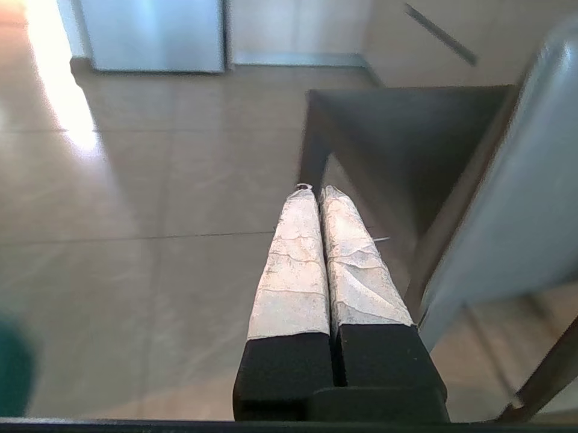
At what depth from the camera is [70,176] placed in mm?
1271

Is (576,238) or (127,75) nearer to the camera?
(576,238)

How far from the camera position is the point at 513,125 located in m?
0.26

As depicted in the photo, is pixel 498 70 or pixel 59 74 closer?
pixel 498 70

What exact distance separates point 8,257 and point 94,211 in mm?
253

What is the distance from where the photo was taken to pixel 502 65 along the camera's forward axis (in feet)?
3.47

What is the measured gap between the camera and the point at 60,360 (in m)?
0.83

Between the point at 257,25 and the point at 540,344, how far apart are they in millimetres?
1733

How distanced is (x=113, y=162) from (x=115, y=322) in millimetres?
654

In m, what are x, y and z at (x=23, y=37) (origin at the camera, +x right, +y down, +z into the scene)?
(-1.416, -0.956, 2.053)

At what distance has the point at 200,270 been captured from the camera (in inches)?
41.17

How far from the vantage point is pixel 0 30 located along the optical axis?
2.10 metres

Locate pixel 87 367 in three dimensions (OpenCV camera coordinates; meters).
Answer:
(-0.434, 0.327, 0.823)

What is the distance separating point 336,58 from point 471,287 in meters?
1.92

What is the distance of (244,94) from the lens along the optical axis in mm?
1806

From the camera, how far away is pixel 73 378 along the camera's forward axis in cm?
80.3

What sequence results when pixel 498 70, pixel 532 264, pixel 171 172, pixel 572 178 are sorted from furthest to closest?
pixel 171 172, pixel 498 70, pixel 532 264, pixel 572 178

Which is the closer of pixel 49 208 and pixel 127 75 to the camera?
pixel 49 208

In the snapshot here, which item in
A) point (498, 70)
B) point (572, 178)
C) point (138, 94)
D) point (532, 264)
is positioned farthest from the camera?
point (138, 94)

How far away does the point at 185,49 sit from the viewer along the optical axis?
182.2 centimetres

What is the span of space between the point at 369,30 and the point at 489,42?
951 mm

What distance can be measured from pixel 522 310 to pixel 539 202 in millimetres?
902

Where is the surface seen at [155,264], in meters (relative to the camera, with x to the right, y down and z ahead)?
(-0.361, 0.130, 1.044)
